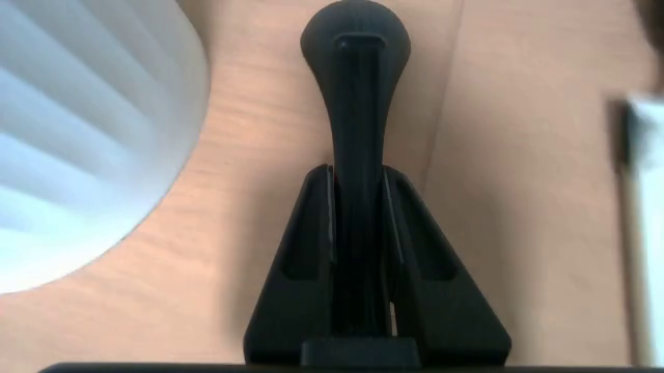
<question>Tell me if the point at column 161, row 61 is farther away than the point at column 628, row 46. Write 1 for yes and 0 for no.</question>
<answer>0</answer>
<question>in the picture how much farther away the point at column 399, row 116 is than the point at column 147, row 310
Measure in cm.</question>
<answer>2.3</answer>
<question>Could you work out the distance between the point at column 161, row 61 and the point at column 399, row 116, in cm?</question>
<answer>11.1</answer>
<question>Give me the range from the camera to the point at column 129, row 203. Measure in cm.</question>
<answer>15.8</answer>
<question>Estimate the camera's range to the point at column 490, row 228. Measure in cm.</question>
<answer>14.6</answer>
